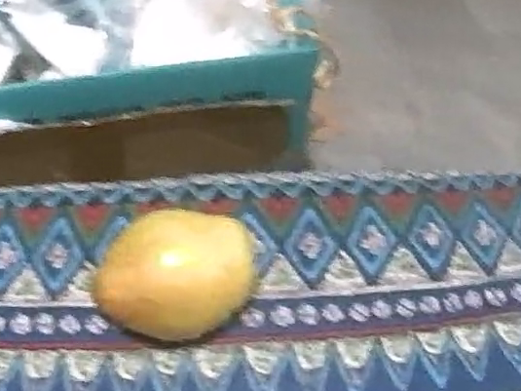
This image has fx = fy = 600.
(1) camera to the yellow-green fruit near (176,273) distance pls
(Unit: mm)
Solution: I'd estimate 277 mm.
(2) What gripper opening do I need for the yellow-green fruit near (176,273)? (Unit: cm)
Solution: 7.5 cm, roughly.
